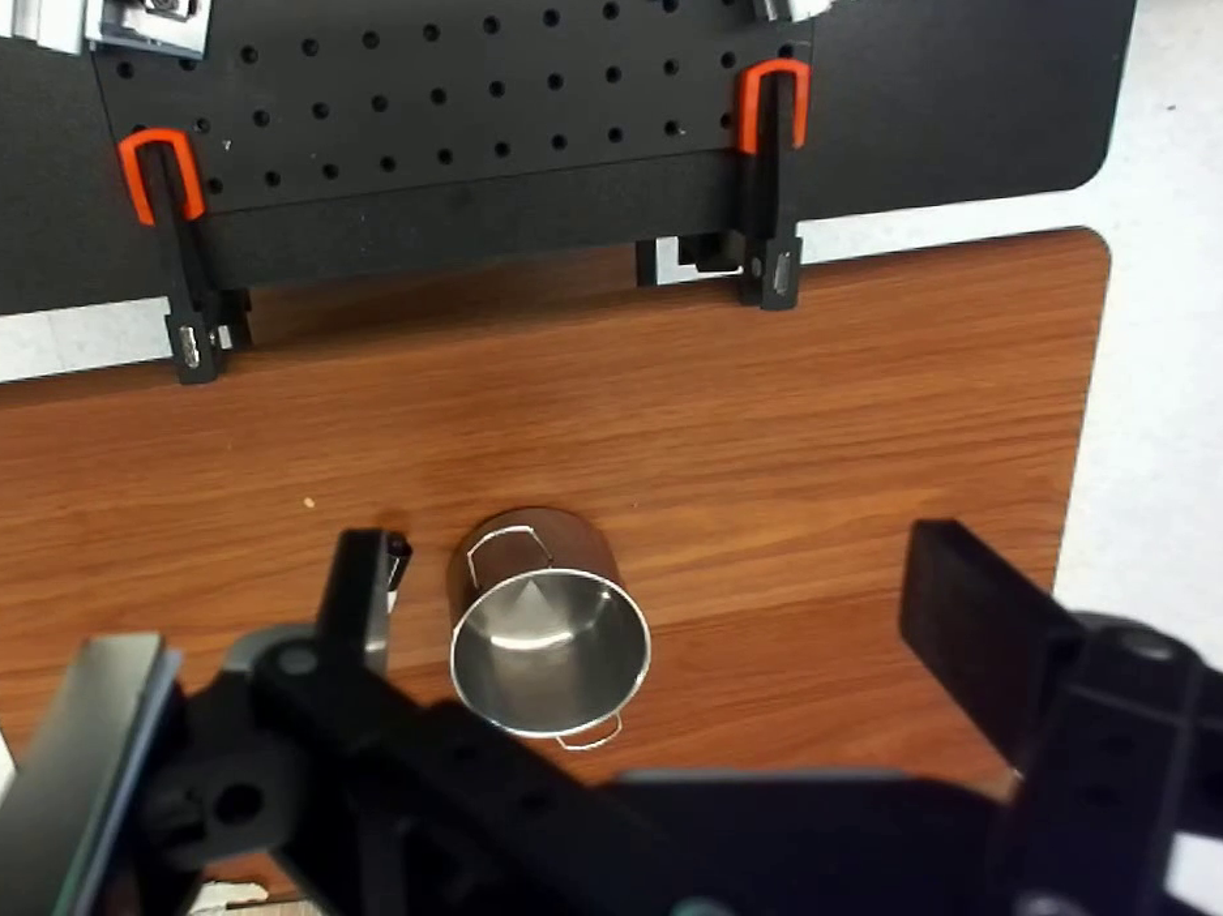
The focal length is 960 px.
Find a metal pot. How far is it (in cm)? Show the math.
Location: (551, 643)
Edges: (548, 737), (552, 509)
Span in the image = sqrt((552 - 548)^2 + (737 - 509)^2) = 228 px
True span: about 11.1 cm
Distance = focal length * true span / span in the image = 960 * 11.1 / 228 = 46.7 cm
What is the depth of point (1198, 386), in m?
1.380
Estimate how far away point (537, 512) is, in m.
0.481
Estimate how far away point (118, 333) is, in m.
1.146
